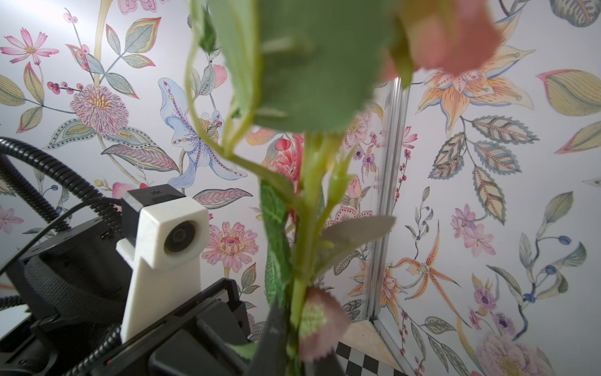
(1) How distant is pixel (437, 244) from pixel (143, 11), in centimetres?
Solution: 78.6 centimetres.
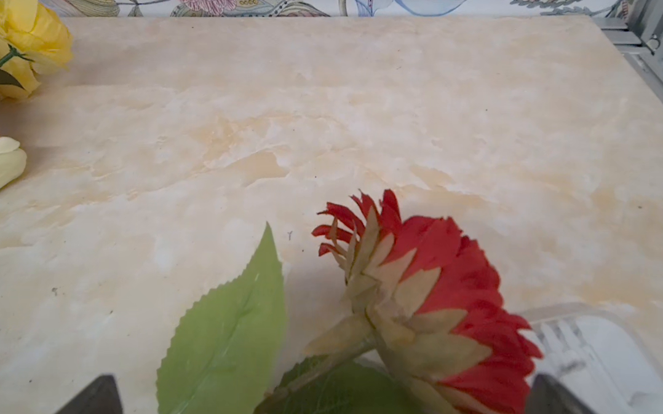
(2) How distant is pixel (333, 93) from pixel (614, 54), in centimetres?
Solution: 24.6 centimetres.
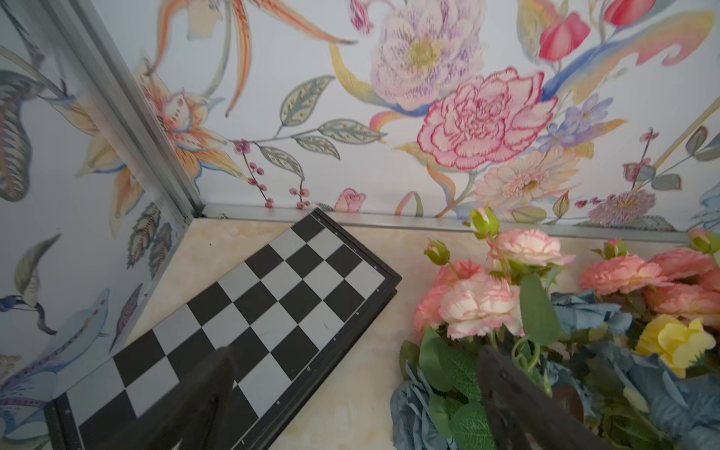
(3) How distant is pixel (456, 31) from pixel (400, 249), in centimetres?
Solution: 25.6 centimetres.
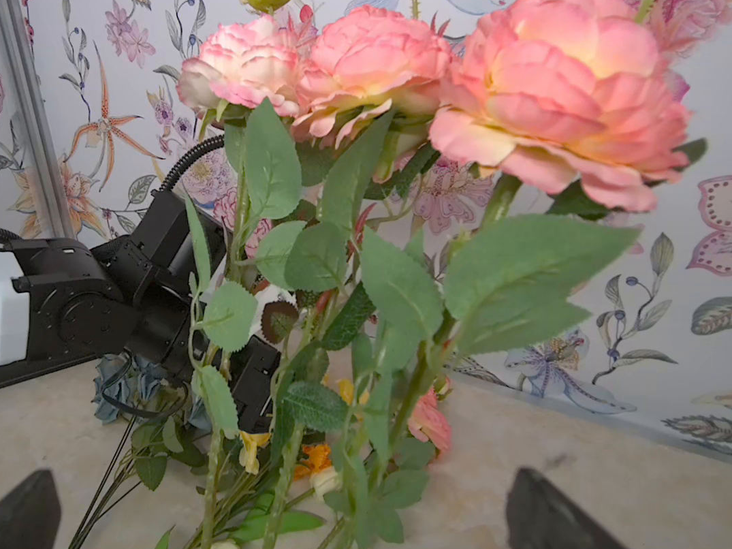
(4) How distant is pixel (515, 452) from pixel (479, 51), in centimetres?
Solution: 59.1 centimetres.
